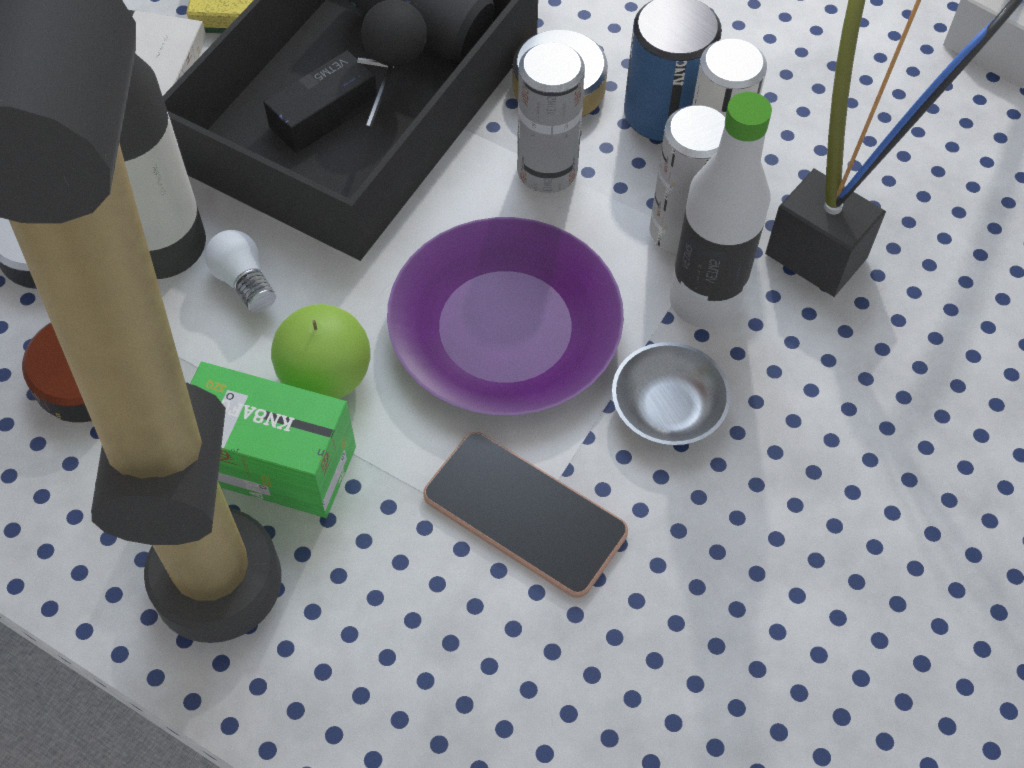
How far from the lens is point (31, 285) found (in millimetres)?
1110

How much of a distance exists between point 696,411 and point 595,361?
0.09m

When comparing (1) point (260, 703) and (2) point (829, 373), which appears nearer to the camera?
(1) point (260, 703)

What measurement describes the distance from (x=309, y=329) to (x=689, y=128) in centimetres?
32.8

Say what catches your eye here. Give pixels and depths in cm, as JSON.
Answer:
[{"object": "box", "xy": [280, 439], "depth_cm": 96.7}]

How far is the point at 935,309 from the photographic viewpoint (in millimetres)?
1116

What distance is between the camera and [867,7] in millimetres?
1290

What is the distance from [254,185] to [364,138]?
0.397ft

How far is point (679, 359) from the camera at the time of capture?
3.527 feet

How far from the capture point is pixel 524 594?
0.99 m

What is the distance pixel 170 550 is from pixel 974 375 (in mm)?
639

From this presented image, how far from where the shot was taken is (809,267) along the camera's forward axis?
111.3 cm

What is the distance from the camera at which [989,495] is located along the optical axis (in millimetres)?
1030

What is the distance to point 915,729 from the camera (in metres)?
0.94

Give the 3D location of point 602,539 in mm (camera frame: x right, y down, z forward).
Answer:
(67, 115, 1000)

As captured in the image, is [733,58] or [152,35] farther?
[152,35]

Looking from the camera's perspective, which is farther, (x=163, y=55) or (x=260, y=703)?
(x=163, y=55)

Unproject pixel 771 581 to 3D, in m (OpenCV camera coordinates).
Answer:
(0.191, 0.145, 0.994)
